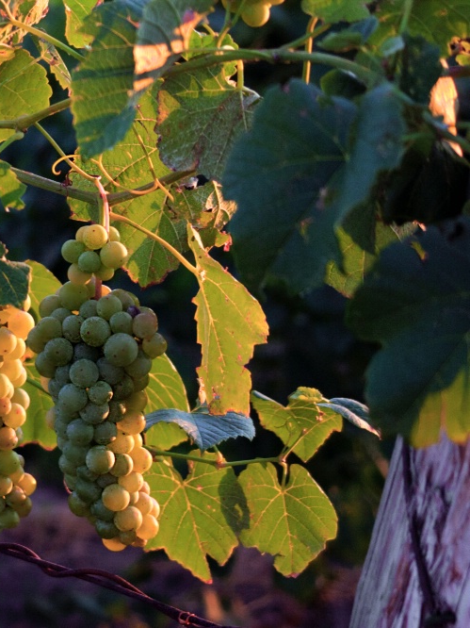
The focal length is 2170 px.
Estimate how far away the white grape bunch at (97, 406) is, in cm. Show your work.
Edge pixels: (68, 240), (146, 544)
Real span ≈ 16.8 cm
Apparent span = sqrt((146 - 68)^2 + (544 - 240)^2) = 314 px
Distance = focal length * real span / apparent span = 2170 * 16.8 / 314 = 116.1 cm
